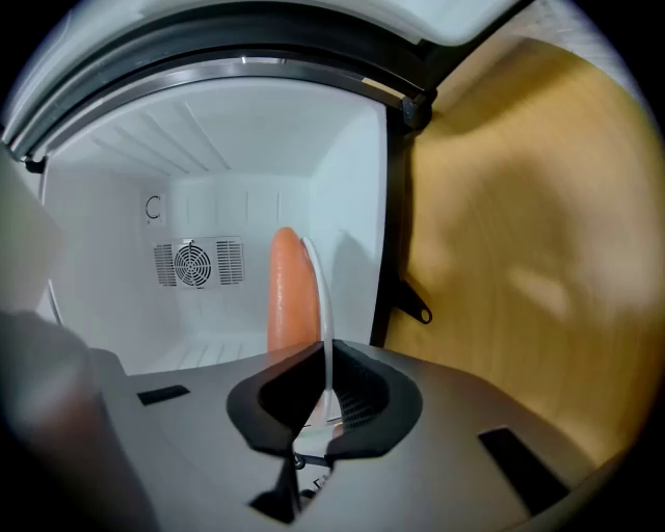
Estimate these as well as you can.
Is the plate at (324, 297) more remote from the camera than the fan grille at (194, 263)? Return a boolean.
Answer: false
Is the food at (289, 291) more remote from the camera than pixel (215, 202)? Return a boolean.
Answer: false
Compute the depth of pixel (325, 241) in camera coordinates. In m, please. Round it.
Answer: ~0.24 m
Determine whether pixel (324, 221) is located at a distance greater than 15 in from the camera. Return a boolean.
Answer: false
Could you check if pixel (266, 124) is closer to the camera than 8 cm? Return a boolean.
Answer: false
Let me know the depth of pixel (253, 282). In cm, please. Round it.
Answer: ~30 cm
